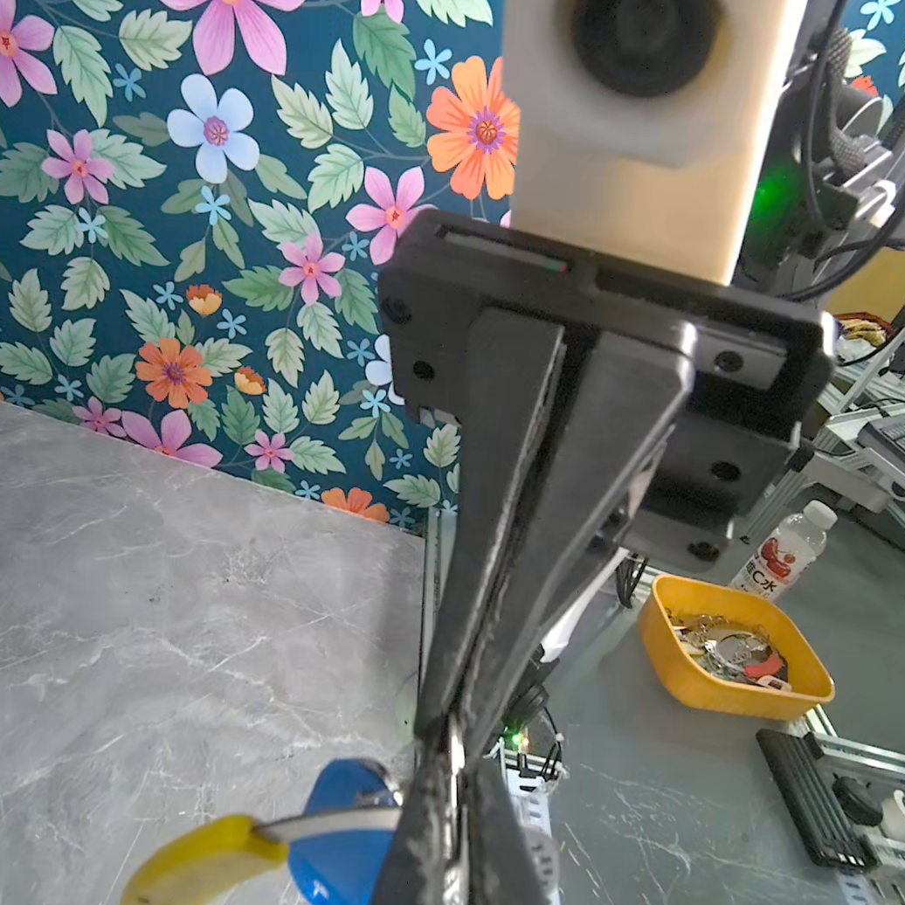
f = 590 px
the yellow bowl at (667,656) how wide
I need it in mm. 261 millimeters
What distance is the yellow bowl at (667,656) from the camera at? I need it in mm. 715 millimeters
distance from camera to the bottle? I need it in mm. 864 millimeters
